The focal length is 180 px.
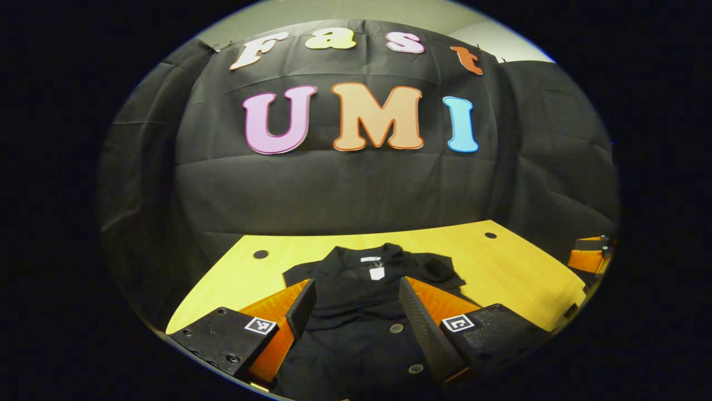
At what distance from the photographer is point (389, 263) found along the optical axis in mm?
420

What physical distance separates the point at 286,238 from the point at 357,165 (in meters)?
0.394

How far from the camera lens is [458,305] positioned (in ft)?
0.258

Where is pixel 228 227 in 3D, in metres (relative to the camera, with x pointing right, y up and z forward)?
(-0.548, -0.121, 0.610)

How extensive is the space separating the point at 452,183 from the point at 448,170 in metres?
0.064

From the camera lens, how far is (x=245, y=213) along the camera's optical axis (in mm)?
604

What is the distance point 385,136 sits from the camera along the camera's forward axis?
568 millimetres

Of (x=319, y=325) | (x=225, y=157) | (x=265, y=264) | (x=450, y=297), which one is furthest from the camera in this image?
(x=225, y=157)

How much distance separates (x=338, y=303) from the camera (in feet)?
0.910

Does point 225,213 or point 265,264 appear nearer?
point 265,264

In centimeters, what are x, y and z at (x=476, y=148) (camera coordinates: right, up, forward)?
(51.0, 26.1, 58.3)

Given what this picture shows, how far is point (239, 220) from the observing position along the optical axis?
1.997ft

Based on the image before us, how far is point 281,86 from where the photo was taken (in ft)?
1.623

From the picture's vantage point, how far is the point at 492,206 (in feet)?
2.233

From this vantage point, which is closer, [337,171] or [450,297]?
[450,297]

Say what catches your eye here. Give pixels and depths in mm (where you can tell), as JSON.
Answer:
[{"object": "table", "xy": [517, 272]}, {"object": "black garment", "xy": [370, 303], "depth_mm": 278}]

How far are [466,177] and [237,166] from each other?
0.914m

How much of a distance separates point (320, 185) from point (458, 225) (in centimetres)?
60.1
